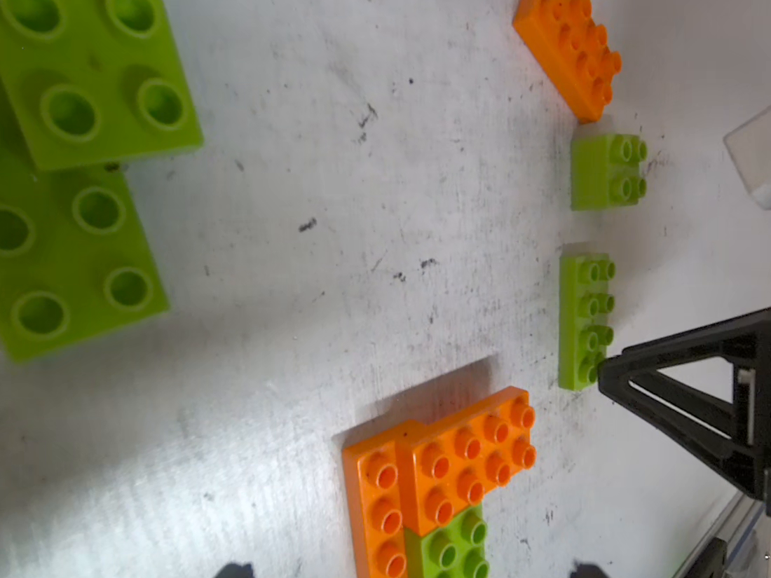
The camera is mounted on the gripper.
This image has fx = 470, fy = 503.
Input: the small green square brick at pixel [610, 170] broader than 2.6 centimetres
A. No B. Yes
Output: B
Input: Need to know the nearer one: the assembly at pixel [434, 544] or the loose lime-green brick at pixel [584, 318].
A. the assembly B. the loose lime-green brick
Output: A
